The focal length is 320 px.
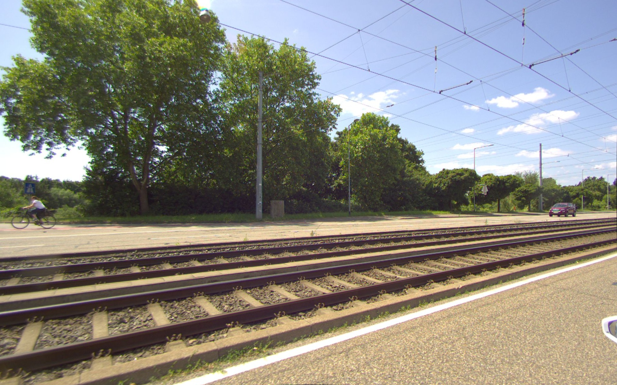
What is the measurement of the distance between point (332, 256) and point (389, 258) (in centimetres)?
158

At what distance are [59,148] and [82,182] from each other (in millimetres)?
3337

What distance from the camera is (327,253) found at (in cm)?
863

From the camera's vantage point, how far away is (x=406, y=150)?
41.2m

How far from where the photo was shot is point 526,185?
2040 inches

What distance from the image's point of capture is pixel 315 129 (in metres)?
28.4

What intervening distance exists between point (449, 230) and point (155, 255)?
43.5ft

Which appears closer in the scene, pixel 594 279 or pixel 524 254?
pixel 594 279

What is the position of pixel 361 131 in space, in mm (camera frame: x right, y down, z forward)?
(6055, -7363, 38083)

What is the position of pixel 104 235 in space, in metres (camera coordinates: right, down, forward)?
(-8.67, 1.64, 13.32)

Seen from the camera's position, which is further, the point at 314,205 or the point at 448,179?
the point at 448,179

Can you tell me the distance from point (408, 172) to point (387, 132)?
14.6m

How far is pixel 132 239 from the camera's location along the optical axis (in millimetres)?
11518

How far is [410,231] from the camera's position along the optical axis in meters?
14.3

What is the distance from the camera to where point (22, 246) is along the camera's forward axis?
9871 millimetres

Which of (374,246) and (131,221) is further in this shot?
(131,221)

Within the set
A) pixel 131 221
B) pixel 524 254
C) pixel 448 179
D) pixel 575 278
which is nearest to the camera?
pixel 575 278

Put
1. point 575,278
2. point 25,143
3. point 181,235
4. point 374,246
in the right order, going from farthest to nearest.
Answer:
point 25,143 > point 181,235 > point 374,246 > point 575,278

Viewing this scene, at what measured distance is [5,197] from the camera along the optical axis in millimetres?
32824

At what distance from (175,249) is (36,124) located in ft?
82.9

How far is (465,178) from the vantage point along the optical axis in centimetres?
3899

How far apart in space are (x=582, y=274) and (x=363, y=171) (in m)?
29.8

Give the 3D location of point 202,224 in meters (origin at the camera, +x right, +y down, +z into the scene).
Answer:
(-6.82, 1.81, 19.88)
